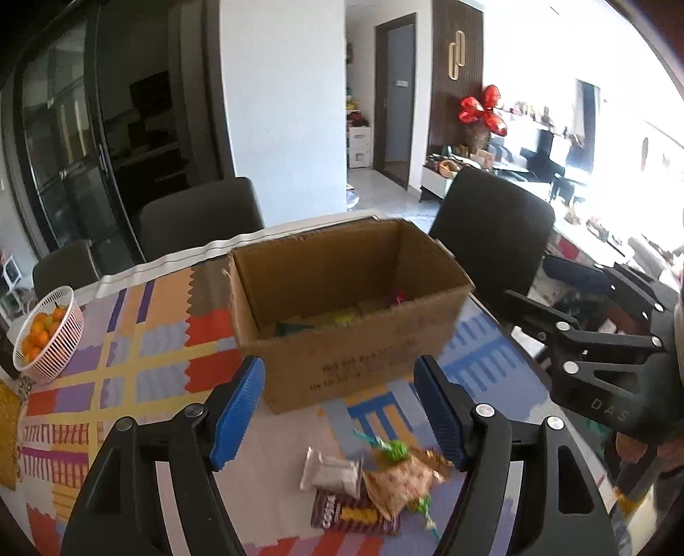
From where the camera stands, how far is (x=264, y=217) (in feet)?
4.500

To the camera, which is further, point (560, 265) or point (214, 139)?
point (214, 139)

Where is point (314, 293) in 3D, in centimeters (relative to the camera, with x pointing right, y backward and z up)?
(-3.5, -37.1, -0.4)

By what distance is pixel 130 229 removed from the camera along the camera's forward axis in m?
1.164

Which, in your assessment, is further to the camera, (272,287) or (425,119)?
(425,119)

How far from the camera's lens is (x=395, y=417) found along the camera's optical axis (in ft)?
0.944

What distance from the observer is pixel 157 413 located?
0.899ft

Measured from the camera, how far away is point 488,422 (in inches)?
2.56

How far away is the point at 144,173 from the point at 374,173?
2981 mm

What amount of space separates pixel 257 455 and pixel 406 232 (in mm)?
337

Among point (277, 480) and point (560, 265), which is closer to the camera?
point (560, 265)

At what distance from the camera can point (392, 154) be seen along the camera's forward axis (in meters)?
3.192

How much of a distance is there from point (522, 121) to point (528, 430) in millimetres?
3657

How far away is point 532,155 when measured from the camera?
8.258 ft

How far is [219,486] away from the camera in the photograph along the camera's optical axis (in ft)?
0.710

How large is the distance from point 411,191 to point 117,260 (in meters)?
2.791

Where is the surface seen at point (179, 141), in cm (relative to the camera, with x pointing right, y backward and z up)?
(-91.8, -113.1, 86.0)

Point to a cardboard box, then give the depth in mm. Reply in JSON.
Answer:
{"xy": [342, 308], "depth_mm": 410}
